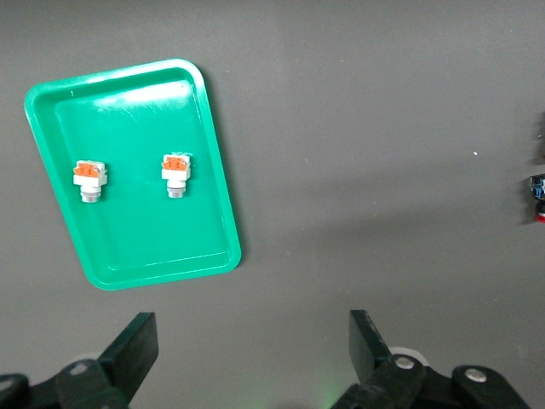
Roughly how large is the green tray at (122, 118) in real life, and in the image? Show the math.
True span ~ 33.5 cm
Edges: (109, 70), (155, 283)
Apparent span = sqrt((155 - 109)**2 + (283 - 70)**2) = 218 px
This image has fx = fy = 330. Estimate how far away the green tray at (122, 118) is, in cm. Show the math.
Distance from the camera = focal length * true span / apparent span = 330 * 33.5 / 218 = 50.7 cm
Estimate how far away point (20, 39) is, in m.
0.47
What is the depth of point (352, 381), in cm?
63.6
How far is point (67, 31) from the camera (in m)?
0.47
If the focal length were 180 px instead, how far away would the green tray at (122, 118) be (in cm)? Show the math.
Distance from the camera = focal length * true span / apparent span = 180 * 33.5 / 218 = 27.7 cm
